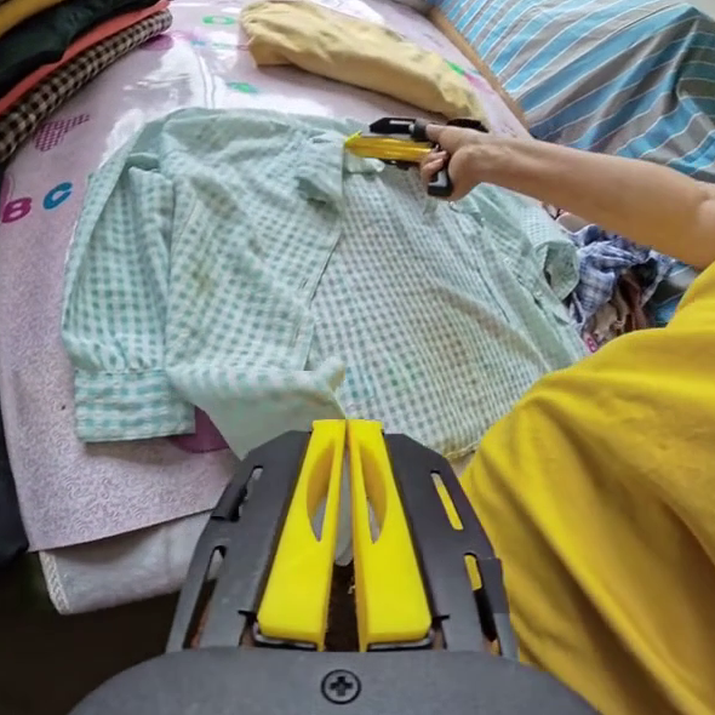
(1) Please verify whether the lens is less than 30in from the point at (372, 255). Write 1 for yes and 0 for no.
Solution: 1
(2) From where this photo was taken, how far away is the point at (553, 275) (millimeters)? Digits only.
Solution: 808
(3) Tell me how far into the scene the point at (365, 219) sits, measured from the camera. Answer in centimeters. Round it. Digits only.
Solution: 56
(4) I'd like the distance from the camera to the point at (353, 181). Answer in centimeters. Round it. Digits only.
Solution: 59
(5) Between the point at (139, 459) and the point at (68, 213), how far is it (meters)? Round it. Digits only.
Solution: 0.34
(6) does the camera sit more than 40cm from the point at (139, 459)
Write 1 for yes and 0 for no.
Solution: 0
